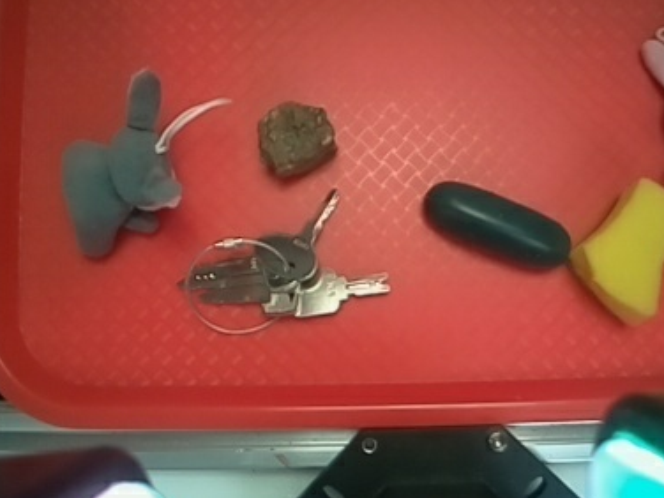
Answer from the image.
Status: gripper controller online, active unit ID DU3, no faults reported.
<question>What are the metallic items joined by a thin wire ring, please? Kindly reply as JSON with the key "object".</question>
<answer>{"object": "keys"}</answer>
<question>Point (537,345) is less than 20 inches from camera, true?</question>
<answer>yep</answer>
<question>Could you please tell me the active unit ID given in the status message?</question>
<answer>The active unit ID is DU3.</answer>
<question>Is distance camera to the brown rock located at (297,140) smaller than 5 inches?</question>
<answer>nope</answer>
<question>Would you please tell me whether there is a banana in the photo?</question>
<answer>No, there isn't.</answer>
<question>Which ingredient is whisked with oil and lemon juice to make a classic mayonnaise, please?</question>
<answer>Egg yolk</answer>
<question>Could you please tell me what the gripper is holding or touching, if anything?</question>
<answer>Nothing</answer>
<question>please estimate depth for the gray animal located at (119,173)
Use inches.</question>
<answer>10.3 inches</answer>
